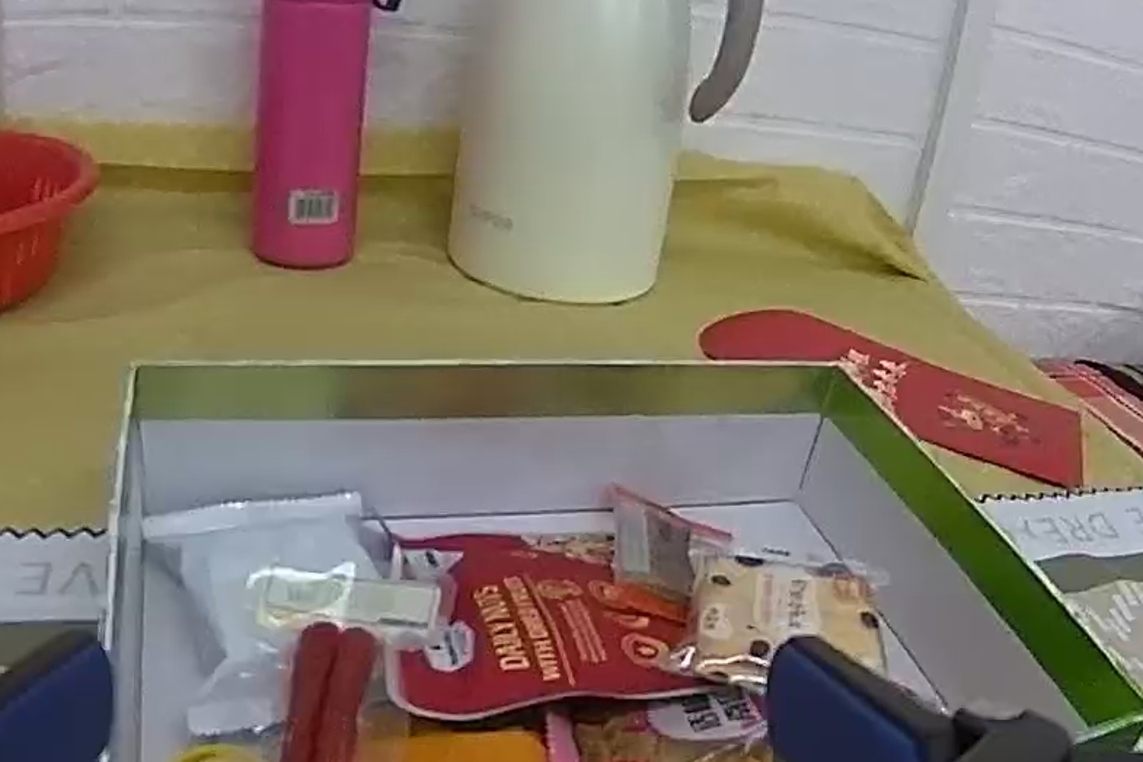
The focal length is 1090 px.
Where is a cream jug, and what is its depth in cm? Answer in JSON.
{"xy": [593, 77], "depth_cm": 57.5}
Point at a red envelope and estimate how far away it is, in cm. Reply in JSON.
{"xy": [964, 405], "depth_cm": 56.0}
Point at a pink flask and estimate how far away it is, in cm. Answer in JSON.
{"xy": [316, 92], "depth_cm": 59.0}
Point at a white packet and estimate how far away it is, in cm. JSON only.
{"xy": [265, 582], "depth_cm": 32.4}
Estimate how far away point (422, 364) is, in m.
0.385
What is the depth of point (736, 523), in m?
0.436
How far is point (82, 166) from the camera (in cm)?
56.9
